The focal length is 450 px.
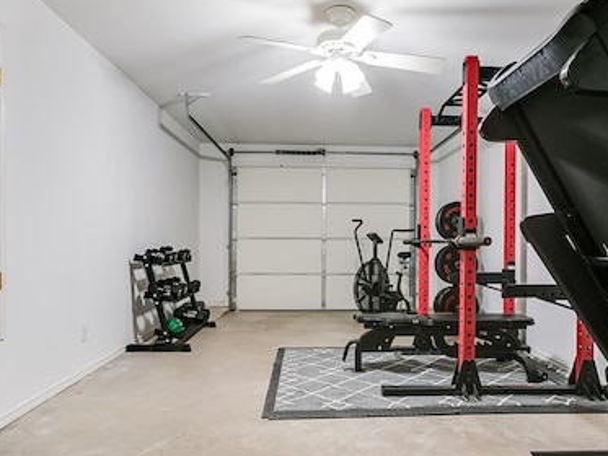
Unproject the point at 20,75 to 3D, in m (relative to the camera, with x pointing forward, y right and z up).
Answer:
(3.01, -1.80, 0.97)

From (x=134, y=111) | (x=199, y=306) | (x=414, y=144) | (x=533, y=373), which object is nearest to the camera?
(x=533, y=373)

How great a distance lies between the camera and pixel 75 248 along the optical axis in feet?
12.2

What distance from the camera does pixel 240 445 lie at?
7.92 feet

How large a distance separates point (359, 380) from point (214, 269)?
4.61 metres

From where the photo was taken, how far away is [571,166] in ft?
5.29

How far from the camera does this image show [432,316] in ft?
12.7

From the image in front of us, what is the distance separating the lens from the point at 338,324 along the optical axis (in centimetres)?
630

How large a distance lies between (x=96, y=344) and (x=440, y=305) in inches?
137

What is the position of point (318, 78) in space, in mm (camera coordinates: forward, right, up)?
(3772, 137, 1245)

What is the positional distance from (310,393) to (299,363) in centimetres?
86

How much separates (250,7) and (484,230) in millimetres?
3936

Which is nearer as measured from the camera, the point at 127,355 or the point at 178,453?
the point at 178,453

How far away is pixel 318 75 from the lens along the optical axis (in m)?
3.75

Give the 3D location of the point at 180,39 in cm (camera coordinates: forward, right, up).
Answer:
(377, -100, 154)

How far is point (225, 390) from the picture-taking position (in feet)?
11.1

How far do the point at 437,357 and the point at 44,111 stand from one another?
12.9 ft

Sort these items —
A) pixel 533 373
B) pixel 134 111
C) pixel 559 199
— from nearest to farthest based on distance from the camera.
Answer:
pixel 559 199, pixel 533 373, pixel 134 111

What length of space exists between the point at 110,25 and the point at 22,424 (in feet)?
9.39

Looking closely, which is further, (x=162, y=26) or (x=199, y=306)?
(x=199, y=306)

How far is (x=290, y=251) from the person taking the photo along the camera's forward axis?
7.66m

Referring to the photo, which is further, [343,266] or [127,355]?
[343,266]

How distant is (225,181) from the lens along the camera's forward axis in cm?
776
